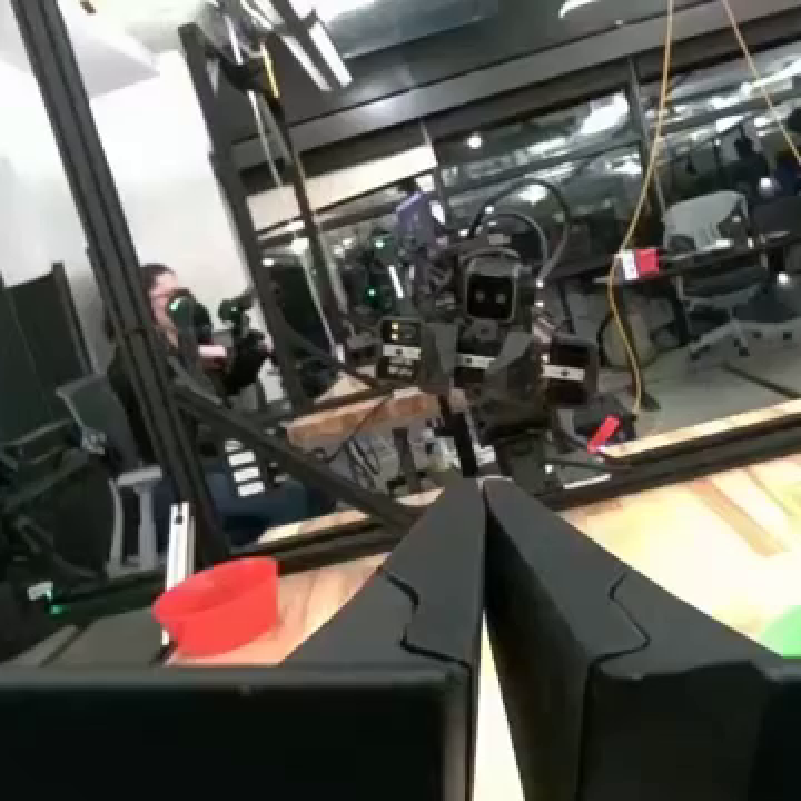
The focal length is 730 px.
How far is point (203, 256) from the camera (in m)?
3.75
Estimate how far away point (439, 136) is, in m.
4.04
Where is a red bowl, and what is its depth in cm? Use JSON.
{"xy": [232, 624], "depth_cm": 64.2}
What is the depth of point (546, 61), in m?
3.95
